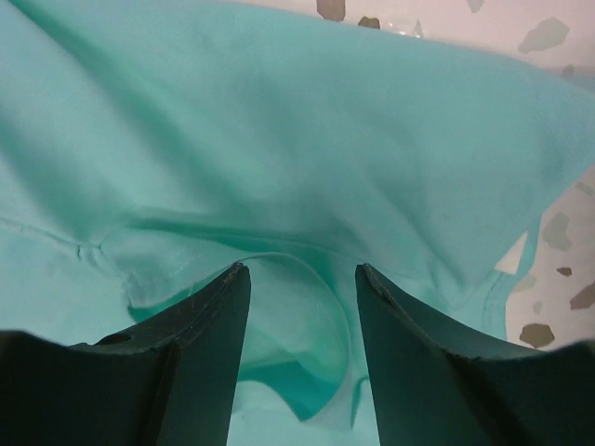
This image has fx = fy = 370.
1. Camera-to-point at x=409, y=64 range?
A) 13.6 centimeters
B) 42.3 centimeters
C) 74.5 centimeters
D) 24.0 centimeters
A
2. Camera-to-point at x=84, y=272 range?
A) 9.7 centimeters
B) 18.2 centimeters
B
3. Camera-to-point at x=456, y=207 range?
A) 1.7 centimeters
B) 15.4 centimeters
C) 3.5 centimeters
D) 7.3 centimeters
B
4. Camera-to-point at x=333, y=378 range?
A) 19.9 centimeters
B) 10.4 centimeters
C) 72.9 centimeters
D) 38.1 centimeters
A
